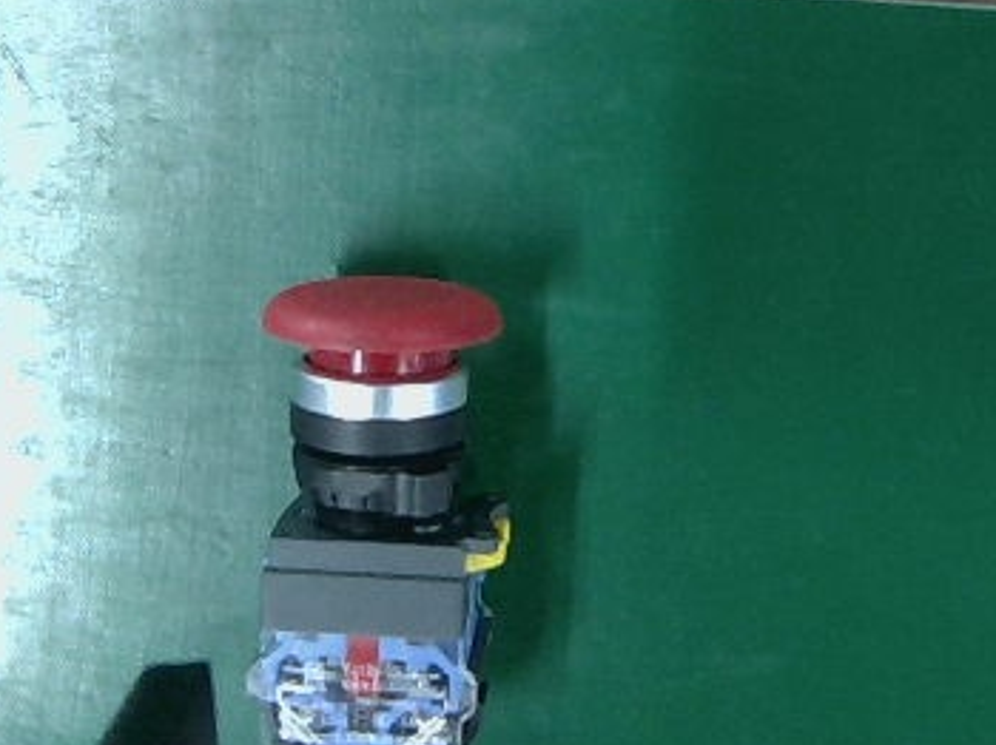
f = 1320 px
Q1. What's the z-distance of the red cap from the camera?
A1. From where the picture was taken, the red cap is about 21.2 centimeters away.

